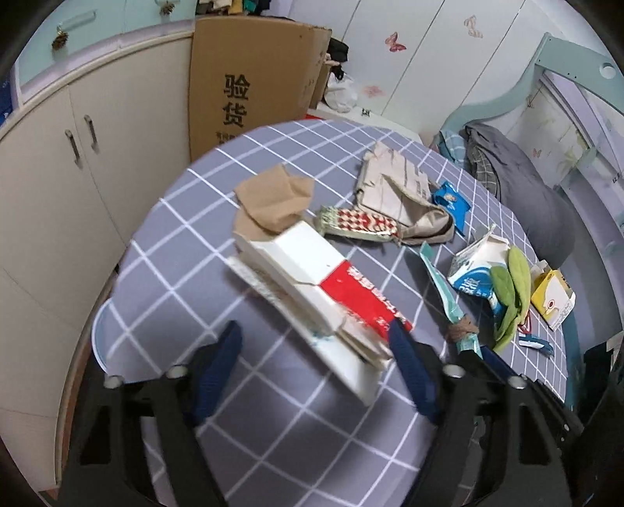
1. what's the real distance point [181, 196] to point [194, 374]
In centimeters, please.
14.4 centimeters.
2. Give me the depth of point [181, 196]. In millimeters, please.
163 millimeters.
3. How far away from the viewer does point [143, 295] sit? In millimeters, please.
117 millimeters.
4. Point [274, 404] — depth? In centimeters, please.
10.9 centimeters.
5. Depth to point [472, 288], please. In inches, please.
7.0 inches.
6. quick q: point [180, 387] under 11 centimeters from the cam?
Yes.
